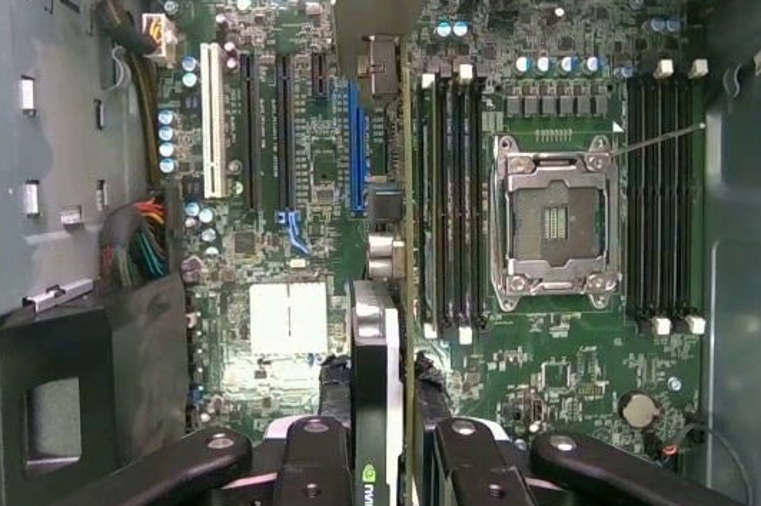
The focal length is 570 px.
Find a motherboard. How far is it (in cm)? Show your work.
Position in the image: (558, 225)
Endpoints: (184, 204), (701, 198)
Size in the image = √((701 - 184)² + (204 - 198)²) = 517 px
Physical size ≈ 30.3 cm
Depth = focal length × physical size / size in the image = 570 × 30.3 / 517 = 33.4 cm
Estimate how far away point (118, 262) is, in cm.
25.9
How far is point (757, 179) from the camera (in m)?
0.295
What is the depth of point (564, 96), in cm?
32.6
